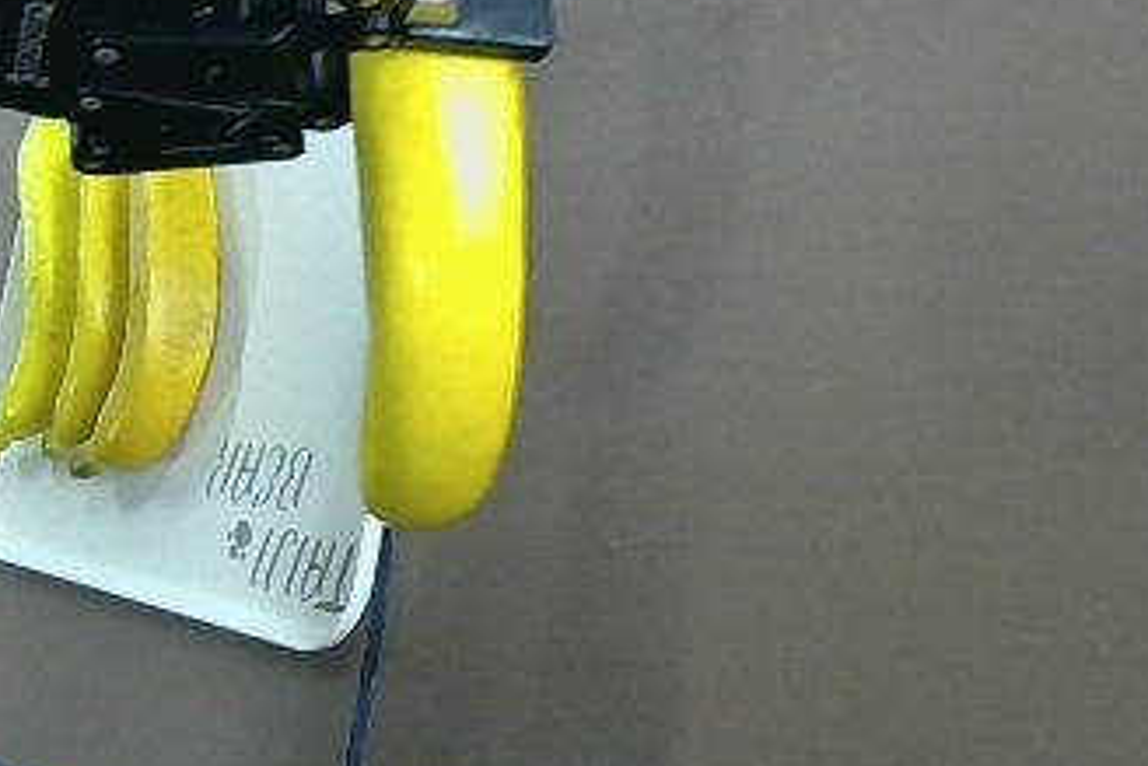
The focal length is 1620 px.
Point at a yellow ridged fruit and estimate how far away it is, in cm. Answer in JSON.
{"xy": [173, 204], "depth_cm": 76.1}
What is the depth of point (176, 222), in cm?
76.1
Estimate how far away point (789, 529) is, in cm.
55.1
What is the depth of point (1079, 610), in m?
0.475
